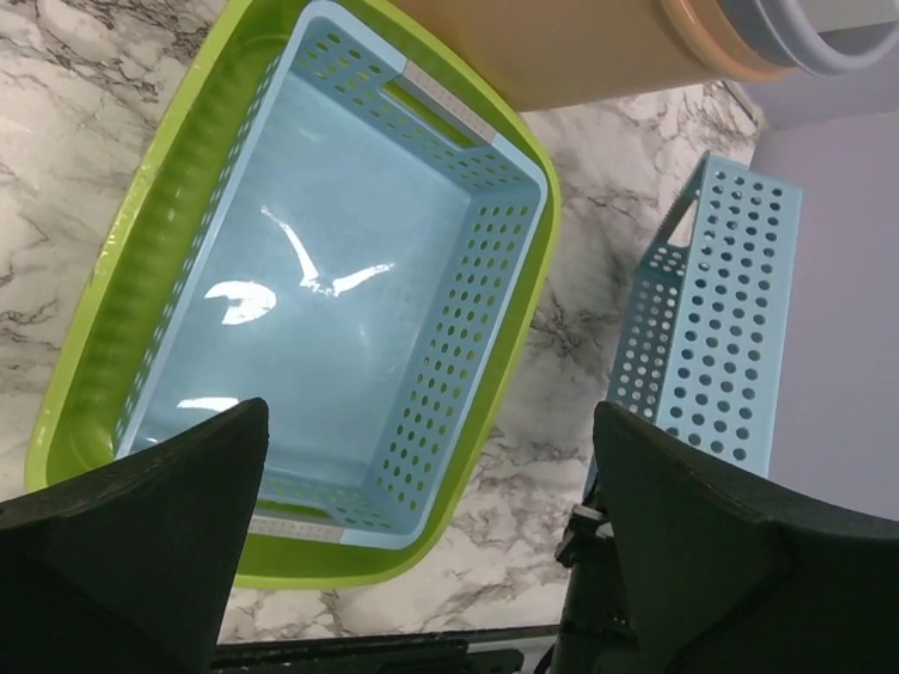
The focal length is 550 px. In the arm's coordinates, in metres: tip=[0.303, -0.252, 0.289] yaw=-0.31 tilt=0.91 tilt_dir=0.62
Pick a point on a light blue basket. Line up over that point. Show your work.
Light blue basket: at (700, 347)
Where the gripper would land: (186, 310)
Error right in the picture ≈ 0.267 m
Error up in the picture ≈ -0.024 m
Picture right, in the arm's axes = (cos(yaw), sin(yaw)) = (cos(-0.31), sin(-0.31)) = (0.952, -0.305)
Picture up, in the arm's axes = (-sin(yaw), cos(yaw)) = (0.305, 0.952)
Move = error right * picture right + error up * picture up = 0.267 * (0.952, -0.305) + (-0.024) * (0.305, 0.952) = (0.247, -0.104) m
New position = tip + move = (0.303, -0.252) + (0.247, -0.104) = (0.550, -0.356) m
Length of the move = sqrt(0.247^2 + (-0.104)^2) = 0.268 m
Already lined up (within 0.02 m)? 0.268 >= 0.02, so no
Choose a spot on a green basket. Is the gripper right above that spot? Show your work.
Green basket: at (158, 221)
Where the gripper would land: (186, 310)
Error right in the picture ≈ -0.013 m
Error up in the picture ≈ 0.058 m
Picture right, in the arm's axes = (cos(yaw), sin(yaw)) = (cos(-0.31), sin(-0.31)) = (0.952, -0.305)
Picture up, in the arm's axes = (-sin(yaw), cos(yaw)) = (0.305, 0.952)
Move = error right * picture right + error up * picture up = -0.013 * (0.952, -0.305) + 0.058 * (0.305, 0.952) = (0.005, 0.059) m
New position = tip + move = (0.303, -0.252) + (0.005, 0.059) = (0.308, -0.193) m
Length of the move = sqrt(0.005^2 + 0.059^2) = 0.059 m
Lined up (within 0.02 m)? 0.059 >= 0.02, so no
